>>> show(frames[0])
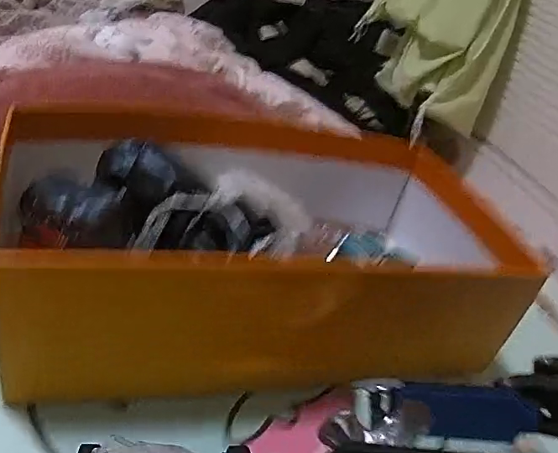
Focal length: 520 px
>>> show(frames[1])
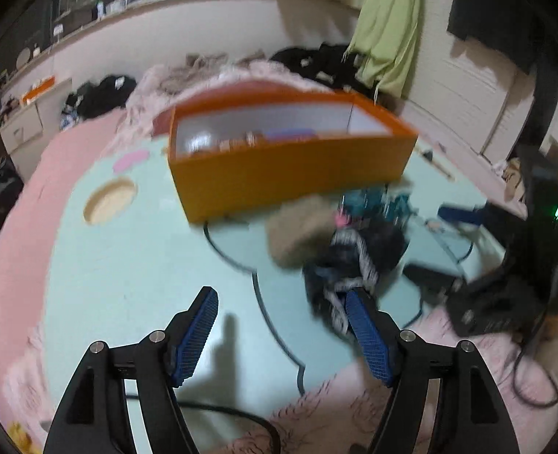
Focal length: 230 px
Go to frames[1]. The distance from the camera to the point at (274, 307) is 155 mm.
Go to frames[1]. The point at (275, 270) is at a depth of 175 mm.
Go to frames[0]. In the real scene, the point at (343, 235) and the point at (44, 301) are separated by 180 mm, point to point.
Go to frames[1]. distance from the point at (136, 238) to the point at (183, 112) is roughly 158 mm
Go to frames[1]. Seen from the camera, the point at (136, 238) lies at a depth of 187 mm.
